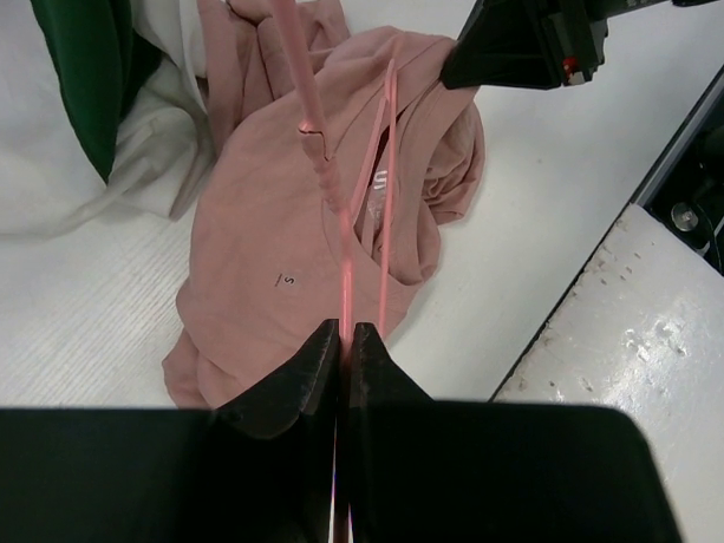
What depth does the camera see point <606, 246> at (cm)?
43.9 centimeters
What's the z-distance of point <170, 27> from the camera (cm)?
29.9 centimeters
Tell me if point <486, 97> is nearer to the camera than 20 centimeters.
nope
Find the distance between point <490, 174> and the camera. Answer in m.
0.437 meters
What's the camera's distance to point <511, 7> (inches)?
9.5 inches
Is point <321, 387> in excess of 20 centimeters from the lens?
nope
